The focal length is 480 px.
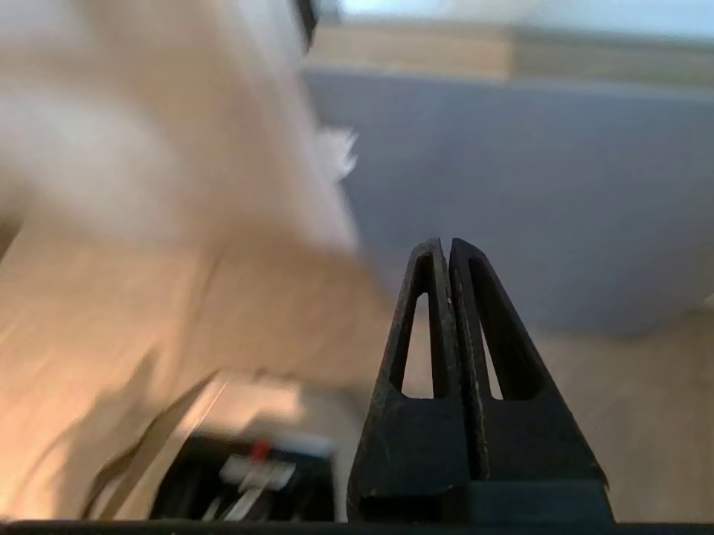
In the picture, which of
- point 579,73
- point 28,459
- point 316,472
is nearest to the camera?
point 579,73

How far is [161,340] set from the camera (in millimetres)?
1247

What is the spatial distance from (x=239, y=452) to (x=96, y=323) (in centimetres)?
65.4

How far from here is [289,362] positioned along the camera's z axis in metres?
1.173

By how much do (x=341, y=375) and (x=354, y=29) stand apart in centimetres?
82.2

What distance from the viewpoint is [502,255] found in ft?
2.403

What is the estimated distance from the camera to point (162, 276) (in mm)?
1318

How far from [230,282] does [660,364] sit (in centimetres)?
106.3

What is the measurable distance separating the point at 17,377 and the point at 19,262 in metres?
0.325

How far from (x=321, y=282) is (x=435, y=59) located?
0.833 m

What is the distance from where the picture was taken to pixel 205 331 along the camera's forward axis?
4.064ft

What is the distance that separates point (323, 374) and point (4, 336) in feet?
2.794

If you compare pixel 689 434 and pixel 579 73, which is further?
pixel 689 434

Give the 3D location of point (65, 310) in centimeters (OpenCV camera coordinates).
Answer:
(-75.5, 11.4, 132.5)

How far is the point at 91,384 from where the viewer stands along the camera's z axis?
1232mm

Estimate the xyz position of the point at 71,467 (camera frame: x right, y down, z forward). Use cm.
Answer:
(-65.2, 46.0, 116.2)

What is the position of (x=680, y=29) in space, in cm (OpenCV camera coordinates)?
(29.7, -21.9, 40.7)

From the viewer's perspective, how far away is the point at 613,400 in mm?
1011

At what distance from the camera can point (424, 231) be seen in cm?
71.4

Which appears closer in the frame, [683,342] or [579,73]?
[579,73]

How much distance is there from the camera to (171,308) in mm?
1277

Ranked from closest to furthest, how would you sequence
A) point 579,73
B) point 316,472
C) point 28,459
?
1. point 579,73
2. point 316,472
3. point 28,459
